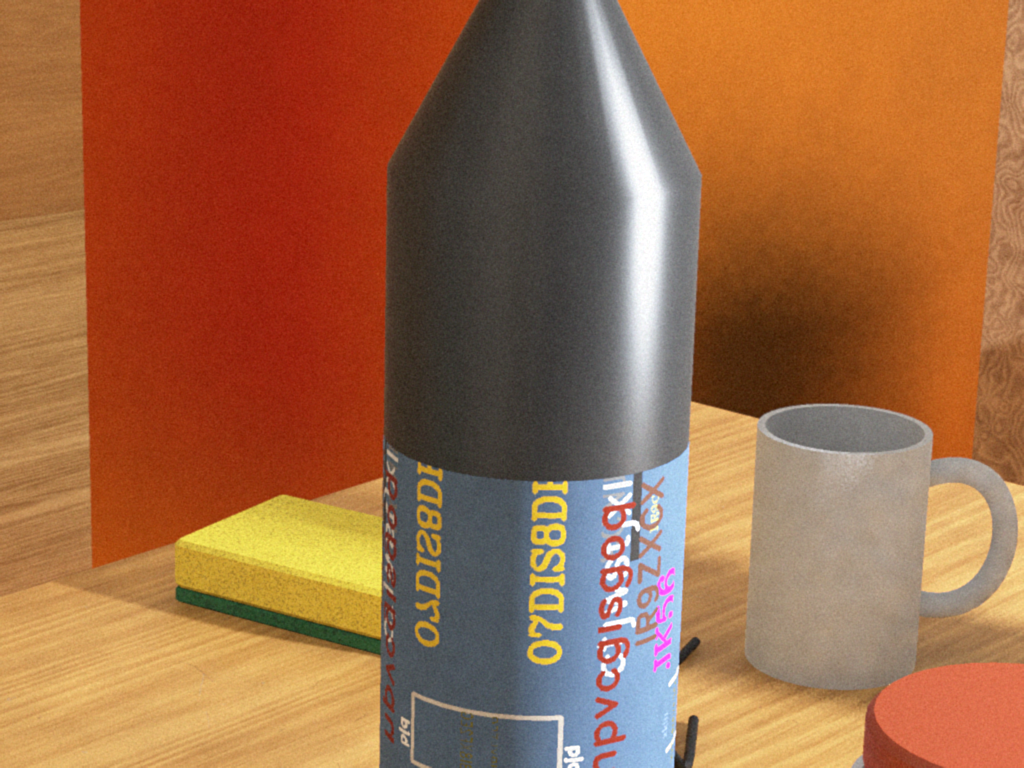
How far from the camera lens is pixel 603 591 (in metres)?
0.68

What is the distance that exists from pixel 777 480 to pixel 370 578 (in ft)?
0.54

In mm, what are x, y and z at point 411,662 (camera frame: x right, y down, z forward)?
(-29, 79, 699)

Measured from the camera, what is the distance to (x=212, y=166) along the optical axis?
2.12 m

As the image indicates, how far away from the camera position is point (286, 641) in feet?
3.16

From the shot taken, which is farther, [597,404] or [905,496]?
[905,496]

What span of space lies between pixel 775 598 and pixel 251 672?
7.90 inches

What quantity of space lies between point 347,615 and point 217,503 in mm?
1267

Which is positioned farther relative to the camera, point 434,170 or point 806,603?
point 806,603

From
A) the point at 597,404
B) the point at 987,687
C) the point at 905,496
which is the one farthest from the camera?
the point at 905,496

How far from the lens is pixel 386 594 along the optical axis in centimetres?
70.9

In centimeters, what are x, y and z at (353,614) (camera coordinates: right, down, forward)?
(-6.1, 8.9, 95.3)

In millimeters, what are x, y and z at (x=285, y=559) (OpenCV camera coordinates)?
(-90, 70, 976)

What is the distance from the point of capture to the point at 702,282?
1.99 m

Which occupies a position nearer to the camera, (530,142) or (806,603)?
(530,142)

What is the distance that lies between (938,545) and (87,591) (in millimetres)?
373

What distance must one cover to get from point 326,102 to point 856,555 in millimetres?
1174

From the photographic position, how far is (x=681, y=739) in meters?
0.88

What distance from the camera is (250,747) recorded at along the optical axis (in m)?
0.87

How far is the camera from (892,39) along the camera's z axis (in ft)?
6.99

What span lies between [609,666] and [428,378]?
9.6cm

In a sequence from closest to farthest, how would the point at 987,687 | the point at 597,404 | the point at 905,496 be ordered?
1. the point at 987,687
2. the point at 597,404
3. the point at 905,496

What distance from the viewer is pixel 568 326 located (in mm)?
656
